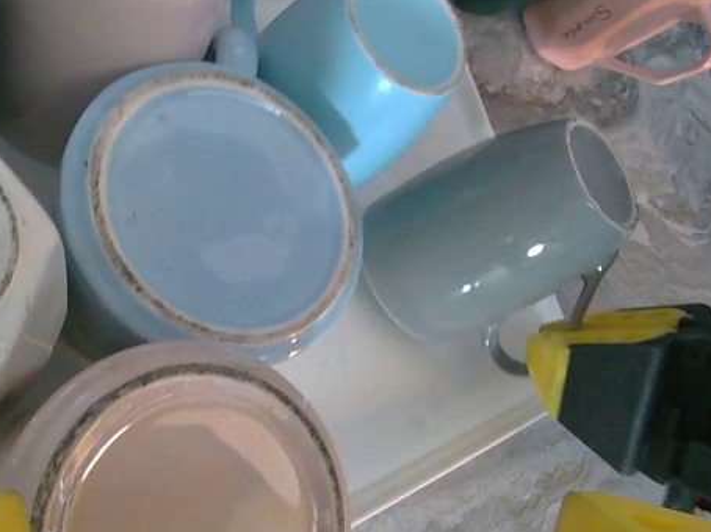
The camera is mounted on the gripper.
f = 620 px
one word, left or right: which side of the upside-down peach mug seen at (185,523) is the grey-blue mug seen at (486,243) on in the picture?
Right
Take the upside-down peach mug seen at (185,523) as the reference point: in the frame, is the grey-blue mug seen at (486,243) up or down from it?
Up
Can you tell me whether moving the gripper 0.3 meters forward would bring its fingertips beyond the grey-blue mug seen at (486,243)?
Yes
